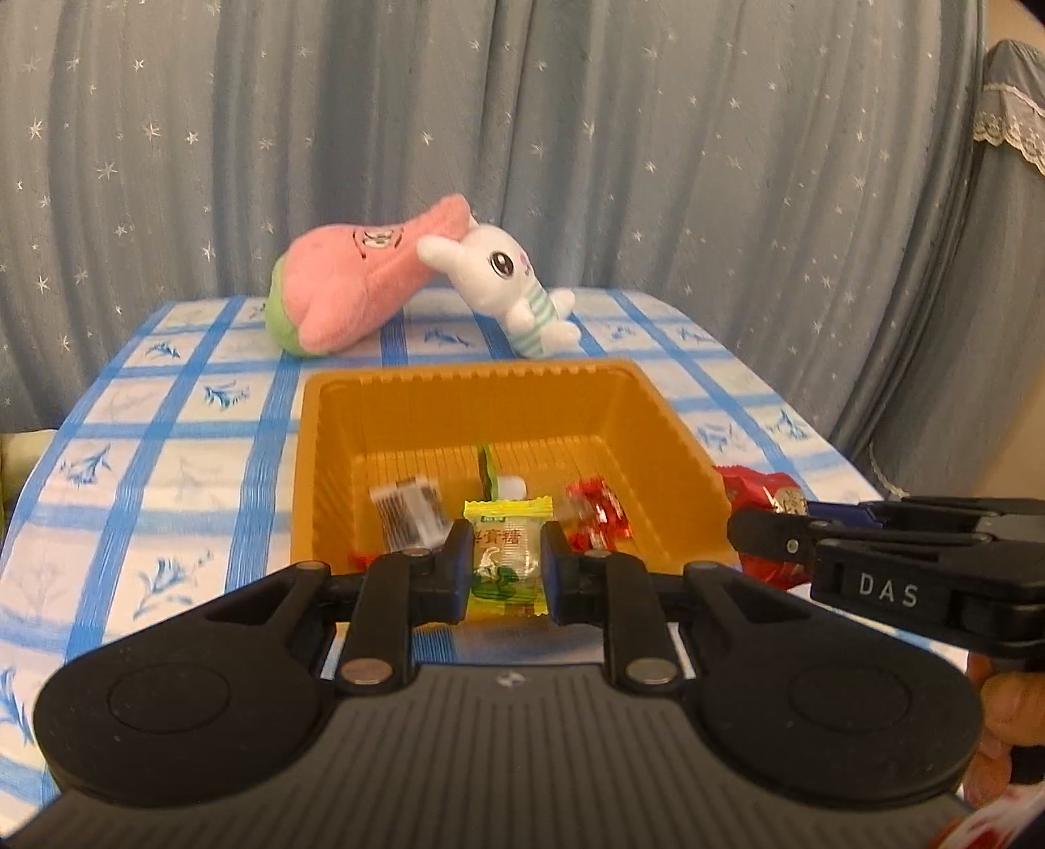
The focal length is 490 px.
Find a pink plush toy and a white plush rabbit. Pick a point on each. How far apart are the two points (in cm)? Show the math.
Pink plush toy: at (343, 278), depth ≈ 43.6 cm
White plush rabbit: at (488, 266), depth ≈ 45.1 cm
Gap in the image plane ≈ 13.9 cm
Depth gap = 45.1 − 43.6 = 1.5 cm
Straight-line distance = √(gap in the image plane² + depth gap²) = √(13.9² + 1.5²) = 14.0 cm
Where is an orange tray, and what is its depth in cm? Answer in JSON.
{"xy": [560, 422], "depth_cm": 40.6}
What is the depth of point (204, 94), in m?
0.455
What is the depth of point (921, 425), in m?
0.939
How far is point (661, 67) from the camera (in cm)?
61.4
